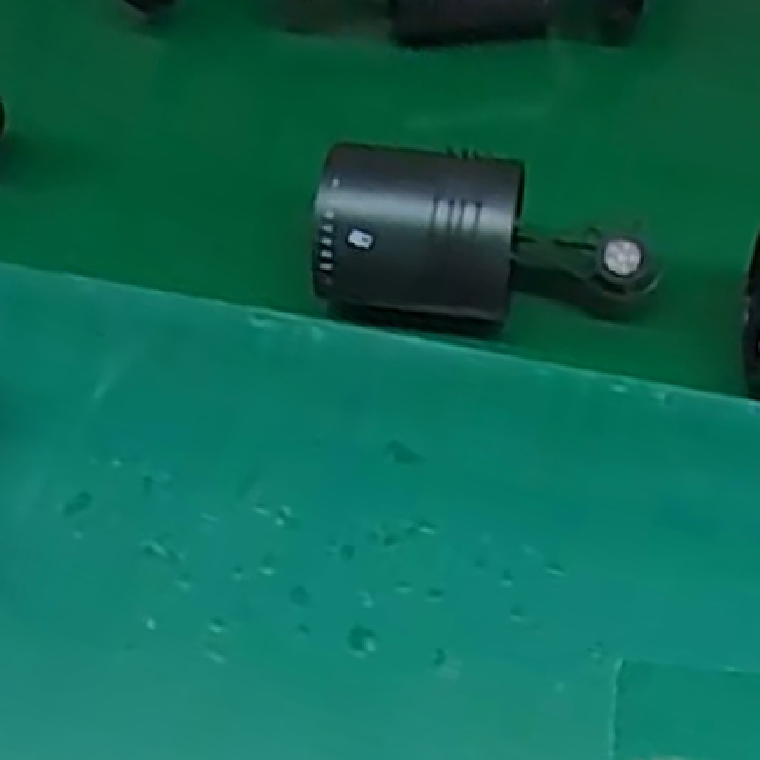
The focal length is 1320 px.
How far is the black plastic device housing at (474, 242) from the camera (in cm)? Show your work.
Endpoints: (312, 232), (655, 264)
True span ≈ 11.8 cm
Apparent span = √((655 − 312)² + (264 − 232)²) = 344 px
Distance from the camera = focal length × true span ÷ apparent span = 1320 × 11.8 ÷ 344 = 45.3 cm
